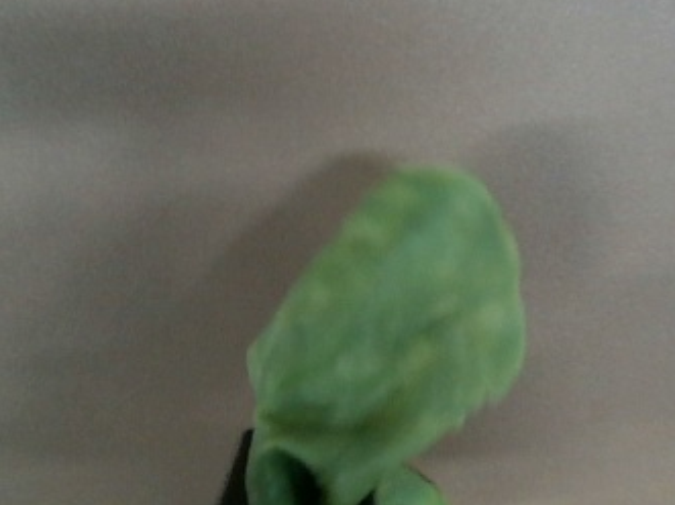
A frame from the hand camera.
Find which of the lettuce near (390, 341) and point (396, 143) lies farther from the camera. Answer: Point (396, 143)
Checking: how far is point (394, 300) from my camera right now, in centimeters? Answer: Approximately 13.1cm
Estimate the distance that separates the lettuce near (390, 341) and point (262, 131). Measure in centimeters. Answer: Approximately 5.2cm
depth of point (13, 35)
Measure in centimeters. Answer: Approximately 15.0cm
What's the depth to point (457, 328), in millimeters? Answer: Approximately 137mm
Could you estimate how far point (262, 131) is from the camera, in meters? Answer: Approximately 0.157m
